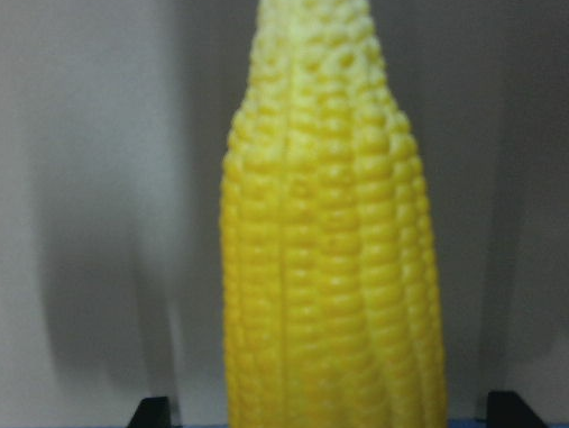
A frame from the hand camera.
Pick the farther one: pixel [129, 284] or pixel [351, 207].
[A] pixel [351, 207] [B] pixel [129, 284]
B

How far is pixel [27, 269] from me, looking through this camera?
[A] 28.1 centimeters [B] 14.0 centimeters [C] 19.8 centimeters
B

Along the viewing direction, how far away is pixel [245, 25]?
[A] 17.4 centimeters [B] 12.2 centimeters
B

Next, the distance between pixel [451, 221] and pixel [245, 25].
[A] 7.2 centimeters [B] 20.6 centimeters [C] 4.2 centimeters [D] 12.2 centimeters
A

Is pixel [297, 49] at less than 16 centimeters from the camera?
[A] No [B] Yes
B

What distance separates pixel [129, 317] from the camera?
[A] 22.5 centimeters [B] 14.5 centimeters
B

